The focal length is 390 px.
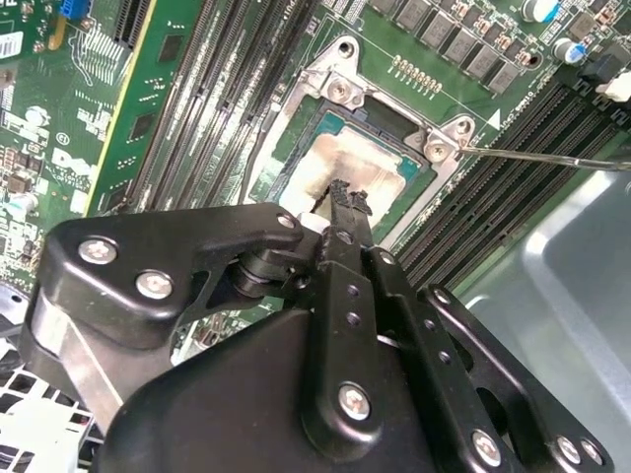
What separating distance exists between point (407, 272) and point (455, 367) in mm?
114

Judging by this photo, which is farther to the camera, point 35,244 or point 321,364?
point 35,244

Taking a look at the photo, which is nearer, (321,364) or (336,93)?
(321,364)

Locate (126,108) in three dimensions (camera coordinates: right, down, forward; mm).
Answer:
(-59, -40, 123)

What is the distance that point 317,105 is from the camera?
151mm

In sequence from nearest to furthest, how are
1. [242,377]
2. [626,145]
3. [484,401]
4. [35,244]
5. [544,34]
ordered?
[242,377] → [484,401] → [544,34] → [626,145] → [35,244]

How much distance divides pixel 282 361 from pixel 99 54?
0.444 ft

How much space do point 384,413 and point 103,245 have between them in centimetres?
5.7

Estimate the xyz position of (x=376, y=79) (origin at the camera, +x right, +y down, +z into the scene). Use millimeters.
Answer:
(23, -58, 146)

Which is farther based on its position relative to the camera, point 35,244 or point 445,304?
point 35,244

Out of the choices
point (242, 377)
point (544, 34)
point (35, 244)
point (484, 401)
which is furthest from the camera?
point (35, 244)

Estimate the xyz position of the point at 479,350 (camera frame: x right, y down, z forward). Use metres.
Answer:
(0.045, 0.031, 0.105)

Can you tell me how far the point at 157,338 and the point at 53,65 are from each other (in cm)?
13.2

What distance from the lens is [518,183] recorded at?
0.170 meters

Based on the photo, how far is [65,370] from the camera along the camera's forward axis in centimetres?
7.2

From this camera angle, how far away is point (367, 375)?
0.069 meters

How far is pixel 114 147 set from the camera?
13.1 centimetres

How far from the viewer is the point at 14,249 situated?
0.193 meters

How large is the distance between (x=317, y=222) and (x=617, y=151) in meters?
0.130

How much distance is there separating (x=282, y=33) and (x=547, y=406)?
0.450 feet

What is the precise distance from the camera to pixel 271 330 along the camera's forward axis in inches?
3.02

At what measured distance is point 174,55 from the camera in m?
0.131

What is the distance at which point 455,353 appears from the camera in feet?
0.294
